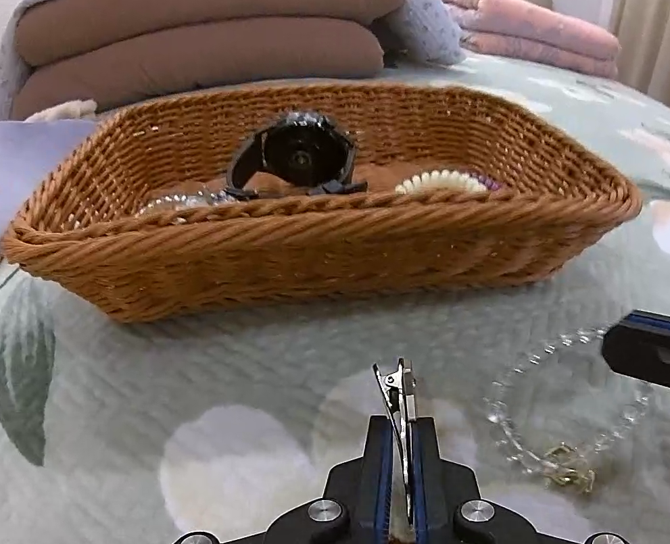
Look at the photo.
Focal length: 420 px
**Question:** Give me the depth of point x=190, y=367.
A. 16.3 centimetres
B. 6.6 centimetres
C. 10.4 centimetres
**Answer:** A.

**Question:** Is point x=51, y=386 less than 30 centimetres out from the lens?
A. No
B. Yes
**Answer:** B.

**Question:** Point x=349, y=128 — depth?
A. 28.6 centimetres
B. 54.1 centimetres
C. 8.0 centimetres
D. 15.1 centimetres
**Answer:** A.

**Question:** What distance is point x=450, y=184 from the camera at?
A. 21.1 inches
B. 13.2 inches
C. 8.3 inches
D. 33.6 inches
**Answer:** C.

